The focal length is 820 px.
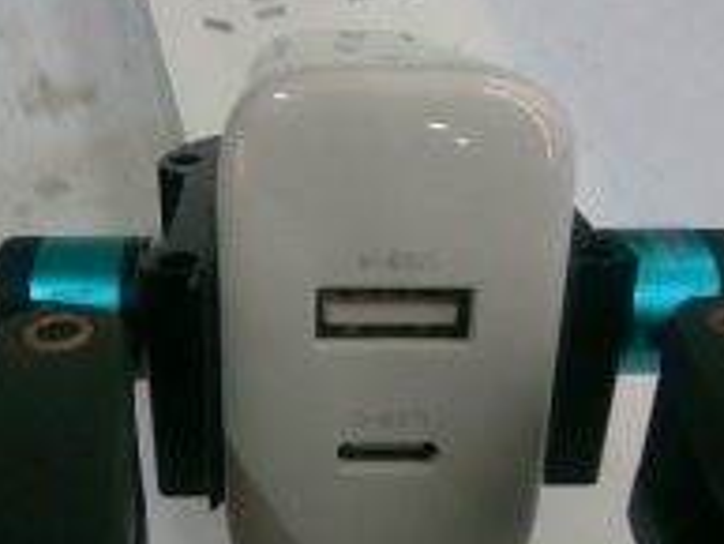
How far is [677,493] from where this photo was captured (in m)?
0.077

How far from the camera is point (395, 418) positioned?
0.087 metres

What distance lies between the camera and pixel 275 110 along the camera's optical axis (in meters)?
0.076

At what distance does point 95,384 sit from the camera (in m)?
0.068

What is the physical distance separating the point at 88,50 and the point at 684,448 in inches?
8.37

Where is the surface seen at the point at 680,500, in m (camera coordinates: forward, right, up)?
(0.076, 0.028, -0.020)

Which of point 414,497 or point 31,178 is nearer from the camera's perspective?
point 414,497

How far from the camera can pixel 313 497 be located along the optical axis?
0.293 feet

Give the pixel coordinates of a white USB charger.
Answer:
(395,343)

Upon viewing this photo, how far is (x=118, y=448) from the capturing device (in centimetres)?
6.1

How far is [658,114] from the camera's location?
24.9 centimetres

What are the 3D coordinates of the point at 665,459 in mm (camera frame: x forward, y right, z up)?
(80, 28, -18)

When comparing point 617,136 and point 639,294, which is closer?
point 639,294

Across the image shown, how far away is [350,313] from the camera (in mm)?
84

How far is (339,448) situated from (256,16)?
152mm

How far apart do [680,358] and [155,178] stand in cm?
17.2

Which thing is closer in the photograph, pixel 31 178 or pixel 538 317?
pixel 538 317

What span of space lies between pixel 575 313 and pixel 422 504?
27mm
